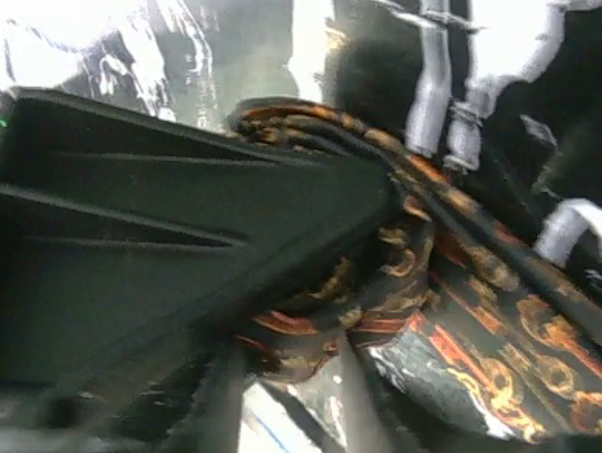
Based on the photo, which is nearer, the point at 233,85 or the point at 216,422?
the point at 216,422

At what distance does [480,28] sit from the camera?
0.098m

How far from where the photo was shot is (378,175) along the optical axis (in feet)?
0.426

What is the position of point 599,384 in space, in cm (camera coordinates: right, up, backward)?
(5.8, -3.0, -11.5)

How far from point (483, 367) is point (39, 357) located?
0.103m

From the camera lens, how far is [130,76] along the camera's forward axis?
0.248 meters

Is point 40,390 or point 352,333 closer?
point 40,390

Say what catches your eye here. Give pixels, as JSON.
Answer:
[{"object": "folded tie", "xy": [525, 354]}]

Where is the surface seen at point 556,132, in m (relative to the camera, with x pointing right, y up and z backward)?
(0.041, 0.015, -0.096)

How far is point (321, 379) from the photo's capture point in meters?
0.268

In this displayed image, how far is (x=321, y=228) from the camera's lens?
123 mm

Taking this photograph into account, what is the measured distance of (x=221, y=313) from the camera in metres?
0.114

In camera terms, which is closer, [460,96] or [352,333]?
[460,96]

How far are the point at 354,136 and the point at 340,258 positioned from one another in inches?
1.09

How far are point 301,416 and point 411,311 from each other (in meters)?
0.207

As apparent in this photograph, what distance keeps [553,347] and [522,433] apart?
0.041 metres

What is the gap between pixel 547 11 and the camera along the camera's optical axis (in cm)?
8.7

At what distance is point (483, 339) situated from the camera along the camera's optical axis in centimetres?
14.2
